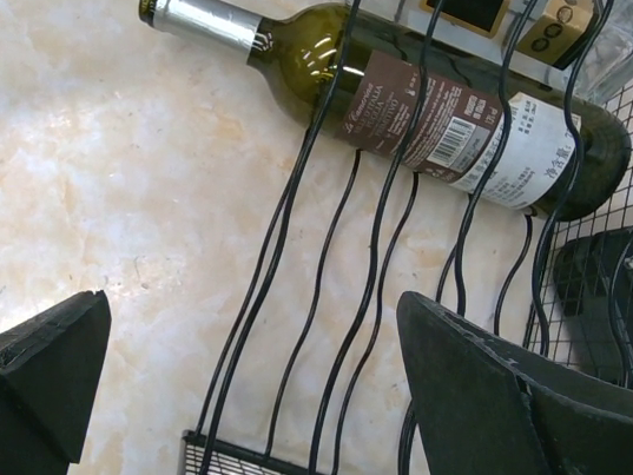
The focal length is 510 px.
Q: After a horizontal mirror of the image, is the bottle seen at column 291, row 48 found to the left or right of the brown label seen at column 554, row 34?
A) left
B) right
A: B)
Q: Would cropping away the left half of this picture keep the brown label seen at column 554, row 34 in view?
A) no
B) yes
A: B)
